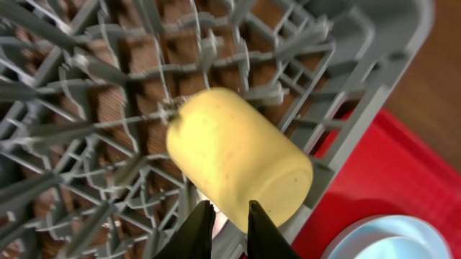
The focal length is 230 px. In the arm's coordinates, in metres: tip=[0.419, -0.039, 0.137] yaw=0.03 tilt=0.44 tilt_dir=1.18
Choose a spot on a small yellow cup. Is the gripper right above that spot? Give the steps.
Small yellow cup: pixel (238, 158)
Going straight down, the gripper lands at: (215, 184)
Offset right in the image ~ 0.011 m
Offset up in the image ~ 0.016 m
Image right, in the arm's axes = (cos(yaw), sin(yaw)) = (cos(0.03), sin(0.03)) = (1.000, 0.030)
Image up, in the arm's axes = (-sin(yaw), cos(yaw)) = (-0.030, 1.000)
Move = offset right * image right + offset up * image up = 0.011 * (1.000, 0.030) + 0.016 * (-0.030, 1.000) = (0.011, 0.016) m
New position = tip + move = (0.419, -0.039) + (0.011, 0.016) = (0.430, -0.023) m
Distance to move = sqrt(0.011**2 + 0.016**2) = 0.019 m
Lined up (within 0.02 m)? 0.019 < 0.02, so yes
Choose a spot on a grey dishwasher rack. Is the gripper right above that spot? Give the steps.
Grey dishwasher rack: pixel (359, 108)
Going straight down, the gripper lands at: (215, 184)
Offset right in the image ~ 0.101 m
Offset up in the image ~ 0.046 m
Image right, in the arm's axes = (cos(yaw), sin(yaw)) = (cos(0.03), sin(0.03)) = (1.000, 0.030)
Image up, in the arm's axes = (-sin(yaw), cos(yaw)) = (-0.030, 1.000)
Move = offset right * image right + offset up * image up = 0.101 * (1.000, 0.030) + 0.046 * (-0.030, 1.000) = (0.100, 0.049) m
New position = tip + move = (0.419, -0.039) + (0.100, 0.049) = (0.519, 0.010) m
Distance to move = sqrt(0.100**2 + 0.049**2) = 0.111 m
Lined up (within 0.02 m)? 0.111 >= 0.02, so no
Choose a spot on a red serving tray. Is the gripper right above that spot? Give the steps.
Red serving tray: pixel (389, 188)
Going straight down, the gripper lands at: (215, 184)
Offset right in the image ~ 0.225 m
Offset up in the image ~ -0.044 m
Image right, in the arm's axes = (cos(yaw), sin(yaw)) = (cos(0.03), sin(0.03)) = (1.000, 0.030)
Image up, in the arm's axes = (-sin(yaw), cos(yaw)) = (-0.030, 1.000)
Move = offset right * image right + offset up * image up = 0.225 * (1.000, 0.030) + (-0.044) * (-0.030, 1.000) = (0.226, -0.037) m
New position = tip + move = (0.419, -0.039) + (0.226, -0.037) = (0.645, -0.076) m
Distance to move = sqrt(0.226**2 + (-0.037)**2) = 0.229 m
Lined up (within 0.02 m)? 0.229 >= 0.02, so no
